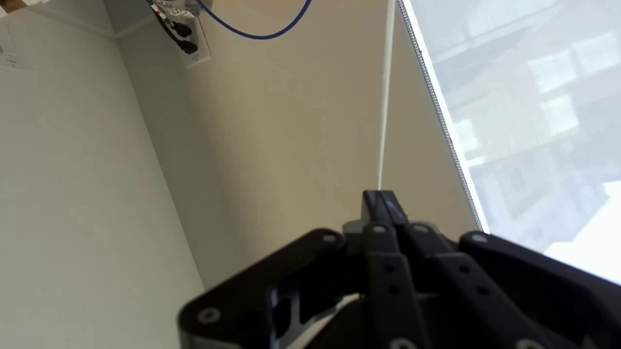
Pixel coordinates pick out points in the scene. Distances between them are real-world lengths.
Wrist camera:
Straight-line distance, pixel (447, 174) to pixel (416, 40): 11.1 inches.
The estimated depth of pixel (550, 229) from the camera is 29.7 inches.
Of pixel (102, 284) and pixel (285, 22), the camera is farther from pixel (285, 22).
The camera sees pixel (405, 153) at a depth of 29.3 inches.
